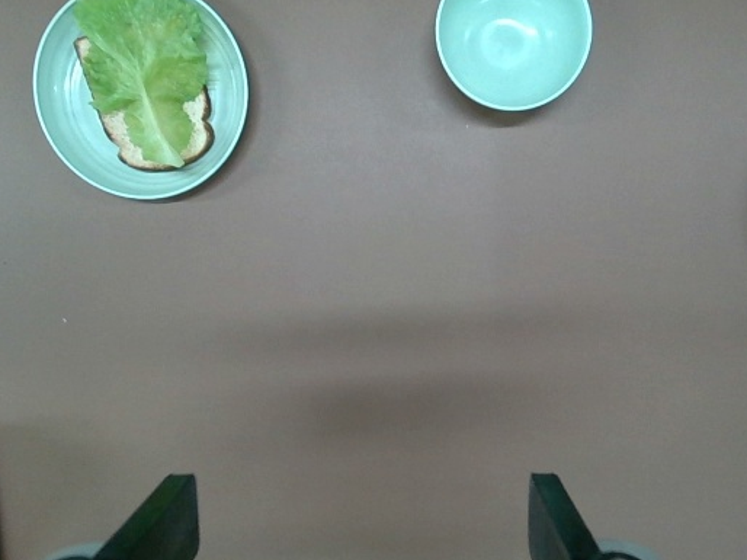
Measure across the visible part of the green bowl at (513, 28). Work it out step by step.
Real span: about 13.6 cm
Edges: (436, 29), (590, 29)
Apparent span = 590 - 436 = 154 px
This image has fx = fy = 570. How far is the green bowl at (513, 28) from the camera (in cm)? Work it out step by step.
Distance = focal length * real span / apparent span = 570 * 13.6 / 154 = 50.3 cm
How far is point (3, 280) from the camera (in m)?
0.565
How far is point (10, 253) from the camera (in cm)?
56.2
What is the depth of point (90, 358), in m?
0.572
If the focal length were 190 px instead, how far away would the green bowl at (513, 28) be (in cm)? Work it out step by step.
Distance = focal length * real span / apparent span = 190 * 13.6 / 154 = 16.8 cm
